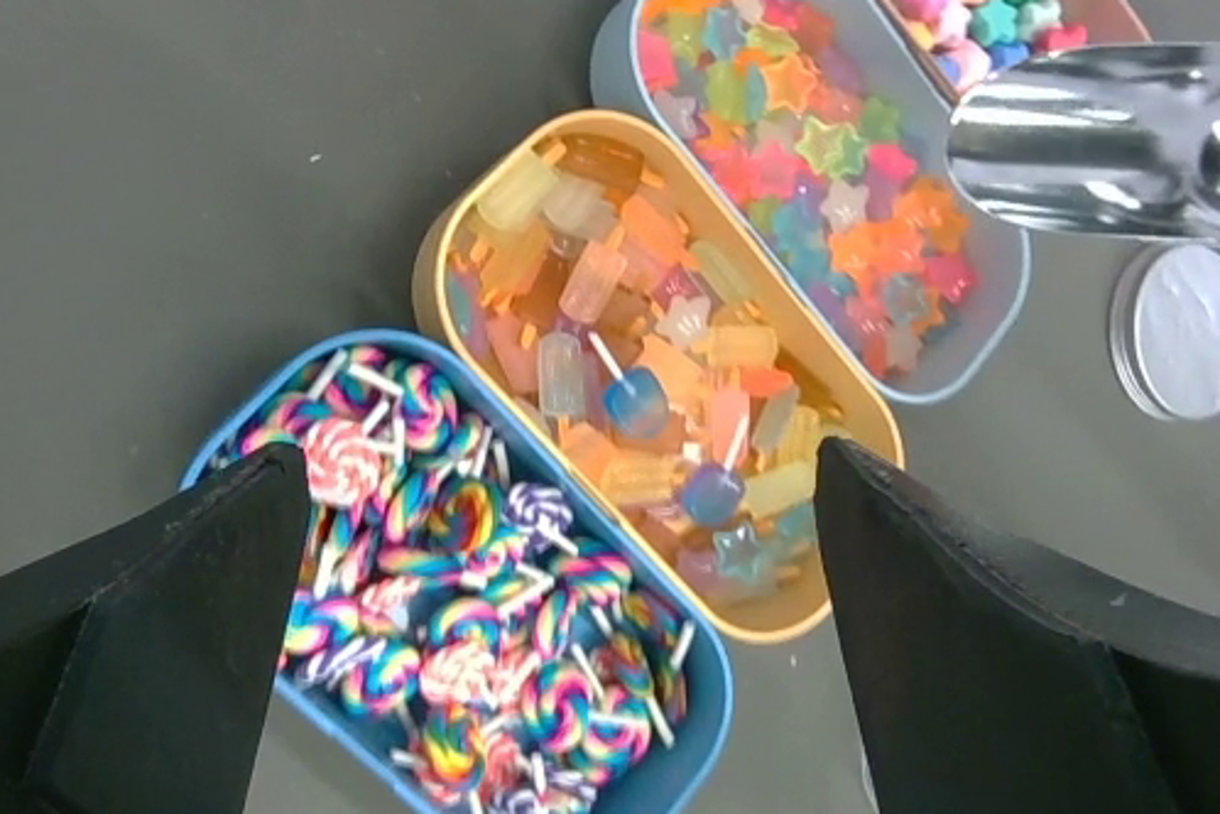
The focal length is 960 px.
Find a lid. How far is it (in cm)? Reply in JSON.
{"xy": [1179, 310], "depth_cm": 45.4}
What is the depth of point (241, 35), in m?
0.31
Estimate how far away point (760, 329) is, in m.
0.35
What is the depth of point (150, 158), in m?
0.30
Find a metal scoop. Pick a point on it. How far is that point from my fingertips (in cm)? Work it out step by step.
Where the fingertips would meet: at (558, 465), depth ≈ 14.9 cm
Metal scoop: at (1157, 138), depth ≈ 27.9 cm
Ahead = object depth − fingertip depth = 27.9 − 14.9 = 13.0 cm
Right of the fingertips ≈ 17.7 cm
Down from the fingertips ≈ -7.9 cm
Distance = √(ahead² + right² + down²) = √(13.0² + 17.7² + (-7.9)²) = 23.3 cm
